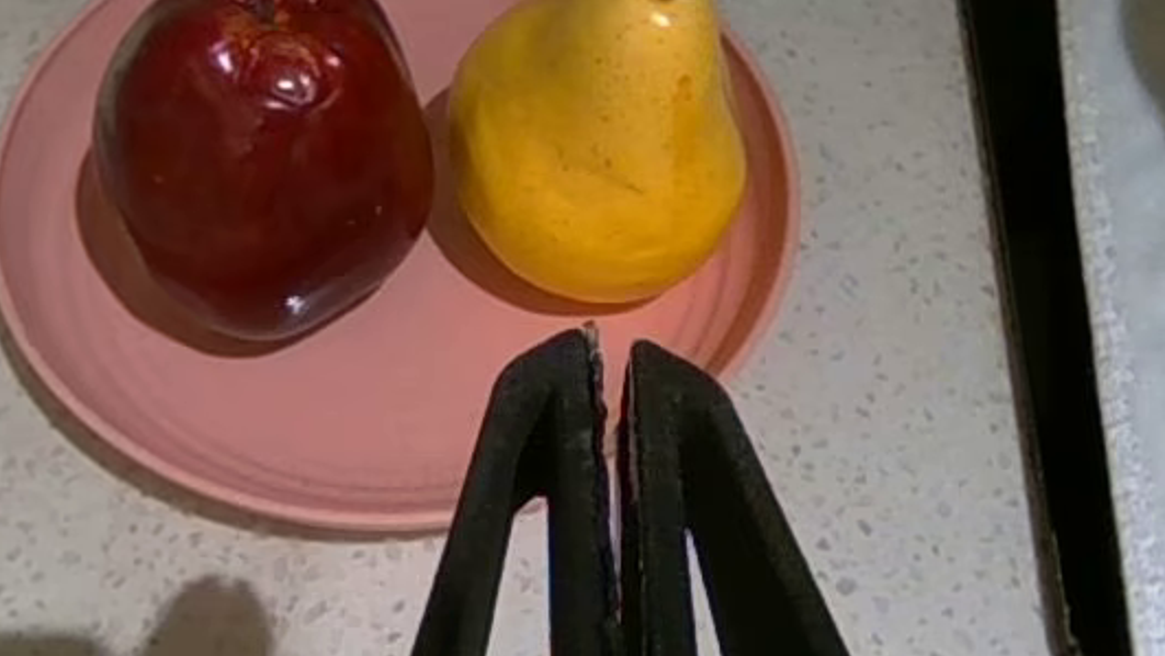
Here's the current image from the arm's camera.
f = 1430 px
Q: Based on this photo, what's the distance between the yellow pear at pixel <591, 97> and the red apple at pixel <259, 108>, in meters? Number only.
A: 0.070
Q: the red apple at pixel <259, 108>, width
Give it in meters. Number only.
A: 0.075
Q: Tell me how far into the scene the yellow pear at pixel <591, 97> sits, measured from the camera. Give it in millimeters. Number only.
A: 302
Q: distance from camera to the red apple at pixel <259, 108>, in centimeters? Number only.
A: 28.8
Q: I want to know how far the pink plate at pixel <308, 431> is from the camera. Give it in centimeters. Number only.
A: 34.2
